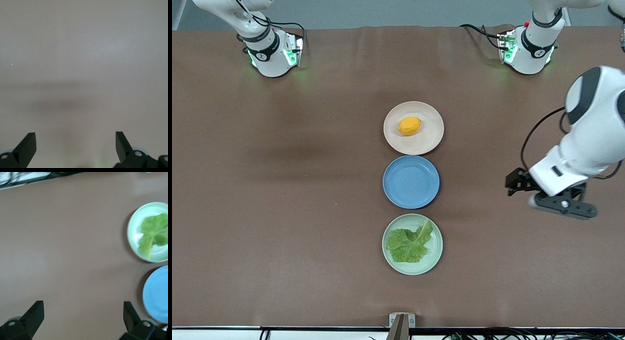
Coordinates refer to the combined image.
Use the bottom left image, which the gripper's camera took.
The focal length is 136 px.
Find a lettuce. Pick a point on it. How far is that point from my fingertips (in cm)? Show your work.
Where the fingertips would meet: at (83, 308), depth ≈ 16.4 cm
Lettuce: at (157, 231), depth ≈ 45.3 cm
Ahead = object depth − fingertip depth = 45.3 − 16.4 = 28.9 cm
Right of the fingertips ≈ 23.0 cm
Down from the fingertips ≈ -15.0 cm
Total distance = √(ahead² + right² + down²) = √(28.9² + 23.0² + (-15.0)²) = 39.9 cm
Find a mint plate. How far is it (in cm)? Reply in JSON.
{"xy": [133, 238], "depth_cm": 45.5}
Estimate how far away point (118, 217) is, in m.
0.466
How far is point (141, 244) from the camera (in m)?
0.456
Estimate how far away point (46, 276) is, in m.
0.448
